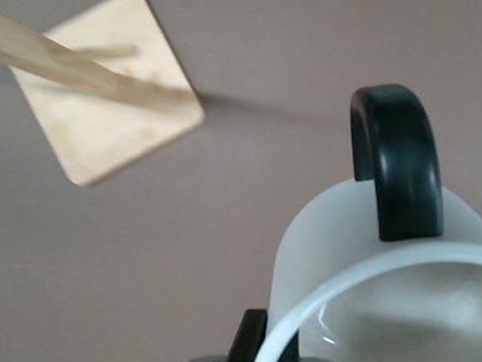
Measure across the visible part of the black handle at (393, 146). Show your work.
Physical size ≈ 4.0 cm
Edges: (386, 84), (405, 239)
Size in pixels = sqrt((405 - 386)^2 + (239 - 84)^2) = 156 px
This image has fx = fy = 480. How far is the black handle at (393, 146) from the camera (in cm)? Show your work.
Depth = focal length * physical size / size in pixels = 480 * 4.0 / 156 = 12.3 cm
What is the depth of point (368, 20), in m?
0.518
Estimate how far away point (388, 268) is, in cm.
11.0
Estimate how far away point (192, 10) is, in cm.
51.8
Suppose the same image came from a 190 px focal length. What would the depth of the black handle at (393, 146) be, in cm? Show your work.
Depth = focal length * physical size / size in pixels = 190 * 4.0 / 156 = 4.9 cm
